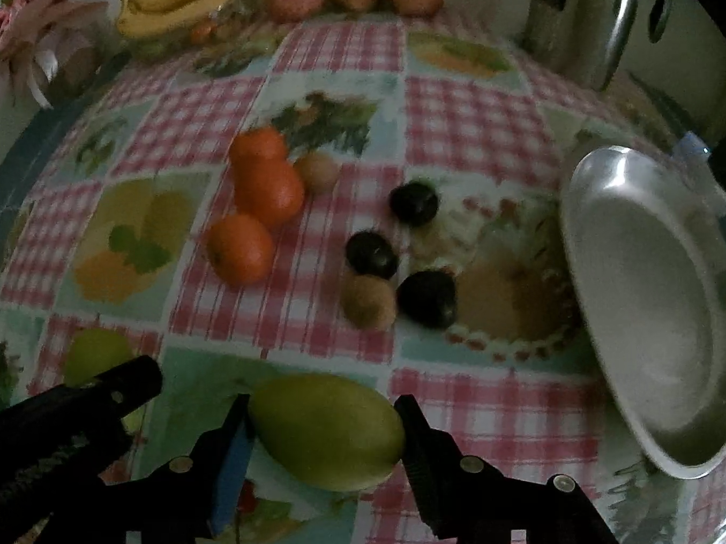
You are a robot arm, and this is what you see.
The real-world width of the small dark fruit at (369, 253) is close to 2.5 cm.
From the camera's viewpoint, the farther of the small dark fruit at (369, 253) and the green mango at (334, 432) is the small dark fruit.
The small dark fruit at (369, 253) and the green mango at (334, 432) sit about 8.7 cm from each other.
